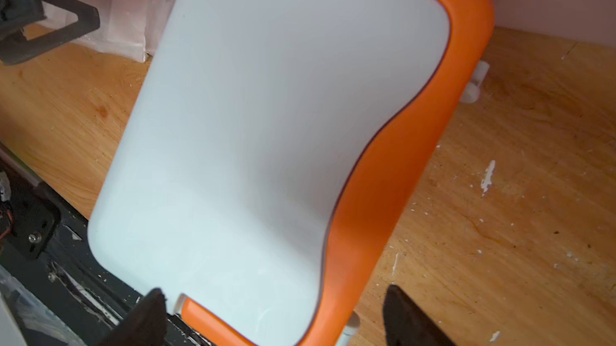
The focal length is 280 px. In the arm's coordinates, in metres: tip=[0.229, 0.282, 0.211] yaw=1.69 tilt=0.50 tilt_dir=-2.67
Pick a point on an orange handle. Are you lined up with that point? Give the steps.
Orange handle: at (425, 141)
Going straight down, the gripper lands at: (293, 257)
Offset right in the image: about 0.060 m
Offset up in the image: about 0.052 m
Image right, in the arm's axes = (cos(yaw), sin(yaw)) = (cos(1.69), sin(1.69)) = (-0.119, 0.993)
Image up, in the arm's axes = (-sin(yaw), cos(yaw)) = (-0.993, -0.119)
Move = offset right * image right + offset up * image up = 0.060 * (-0.119, 0.993) + 0.052 * (-0.993, -0.119) = (-0.059, 0.053) m
Target = tip + move = (0.229, 0.282) + (-0.059, 0.053) = (0.170, 0.335) m
Length of the move = sqrt((-0.059)^2 + 0.053^2) = 0.079 m
Lined up (within 0.02 m)? 0.079 >= 0.02, so no
